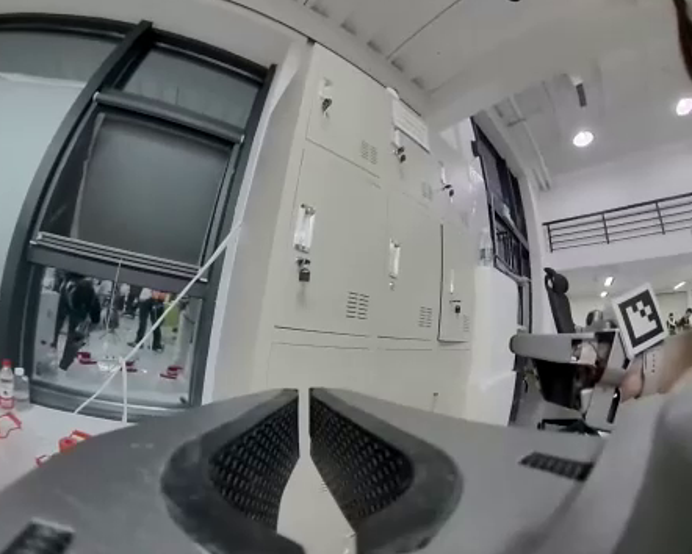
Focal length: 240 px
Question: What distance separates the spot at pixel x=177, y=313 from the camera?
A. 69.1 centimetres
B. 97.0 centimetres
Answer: B.

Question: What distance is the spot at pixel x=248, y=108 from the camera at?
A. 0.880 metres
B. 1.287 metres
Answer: B.

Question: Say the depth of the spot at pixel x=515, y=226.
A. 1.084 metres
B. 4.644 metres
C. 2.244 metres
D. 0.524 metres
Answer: B.

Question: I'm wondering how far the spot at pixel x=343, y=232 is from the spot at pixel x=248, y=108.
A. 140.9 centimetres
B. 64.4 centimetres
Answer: A.

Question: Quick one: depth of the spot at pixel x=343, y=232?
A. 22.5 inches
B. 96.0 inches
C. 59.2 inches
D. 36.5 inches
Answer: A.

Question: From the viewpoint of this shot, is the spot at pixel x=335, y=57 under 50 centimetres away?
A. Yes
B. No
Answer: B.

